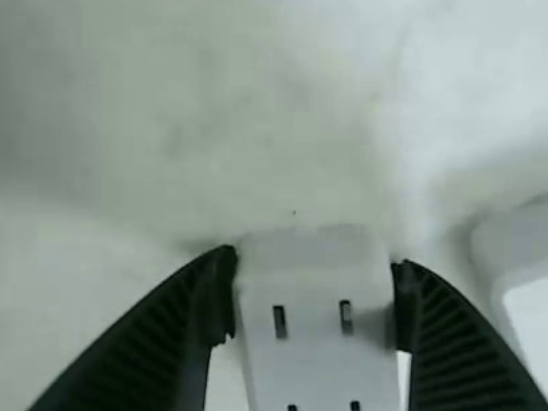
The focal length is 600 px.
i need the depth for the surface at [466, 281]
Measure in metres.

0.132 m.

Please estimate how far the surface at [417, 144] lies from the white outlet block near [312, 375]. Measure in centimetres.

5.1 cm.

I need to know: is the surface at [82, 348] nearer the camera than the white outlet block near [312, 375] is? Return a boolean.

False

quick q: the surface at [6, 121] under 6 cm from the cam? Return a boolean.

False

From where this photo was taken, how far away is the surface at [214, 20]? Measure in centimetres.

11.1 cm.

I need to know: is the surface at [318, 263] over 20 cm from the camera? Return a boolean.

False

